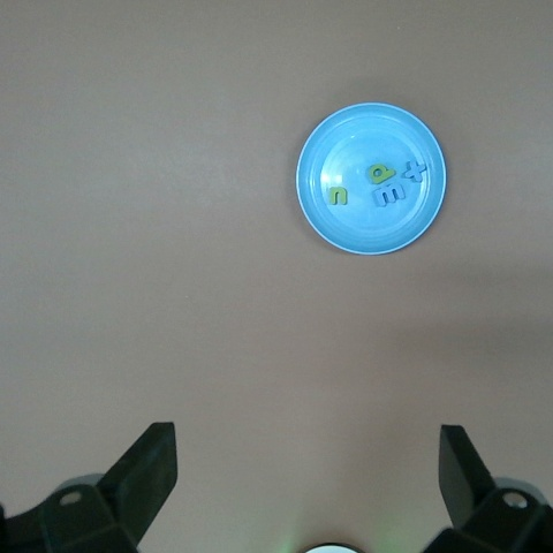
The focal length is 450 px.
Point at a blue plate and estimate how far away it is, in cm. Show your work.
Position in the image: (322, 220)
Edge pixels: (371, 103), (371, 255)
Size in pixels = 255 - 103 = 152 px
Actual size ≈ 19.9 cm
Depth = focal length * actual size / size in pixels = 450 * 19.9 / 152 = 58.9 cm
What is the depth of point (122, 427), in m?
0.686
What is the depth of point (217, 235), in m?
0.634
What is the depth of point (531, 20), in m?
0.577
